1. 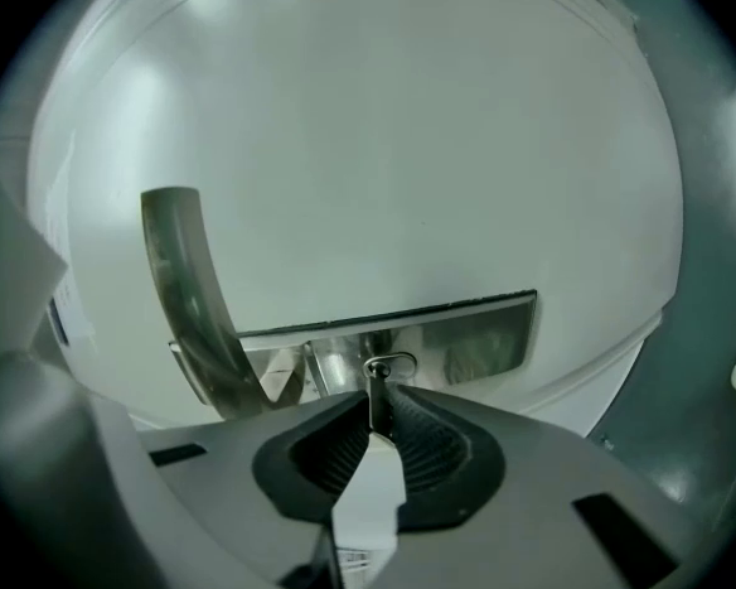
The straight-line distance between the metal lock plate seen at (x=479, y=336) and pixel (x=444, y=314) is 0.041 meters.
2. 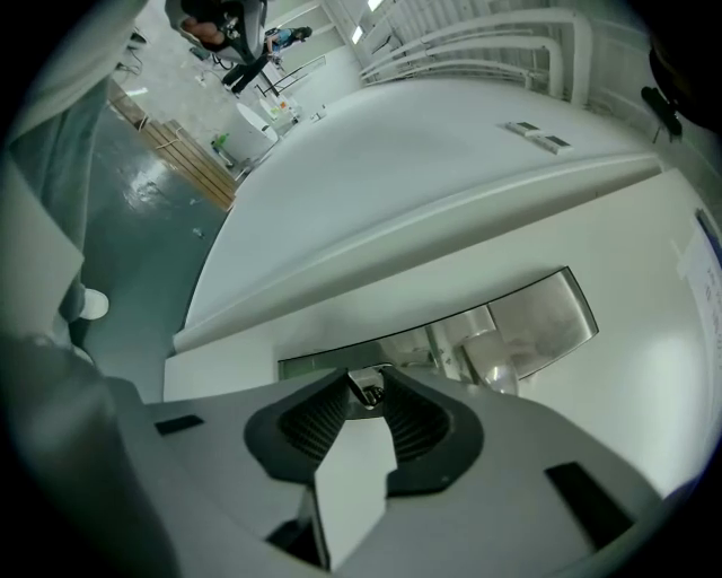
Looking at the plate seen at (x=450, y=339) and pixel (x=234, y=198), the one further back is pixel (x=234, y=198).
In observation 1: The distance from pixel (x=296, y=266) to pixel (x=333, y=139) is 0.088 meters.
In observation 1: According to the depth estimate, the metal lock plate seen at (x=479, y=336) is 0.142 meters from the camera.
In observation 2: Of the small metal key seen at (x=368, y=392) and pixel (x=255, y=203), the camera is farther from pixel (x=255, y=203).
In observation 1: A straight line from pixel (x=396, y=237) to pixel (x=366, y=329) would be 0.067 meters long.
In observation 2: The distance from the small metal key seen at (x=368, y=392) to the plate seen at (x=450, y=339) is 0.082 meters.
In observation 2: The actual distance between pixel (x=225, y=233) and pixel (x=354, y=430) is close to 1.033 meters.
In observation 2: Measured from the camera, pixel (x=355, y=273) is 0.240 meters away.
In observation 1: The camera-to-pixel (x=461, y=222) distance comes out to 0.121 meters.
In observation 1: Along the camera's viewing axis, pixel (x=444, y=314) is 0.136 meters out.
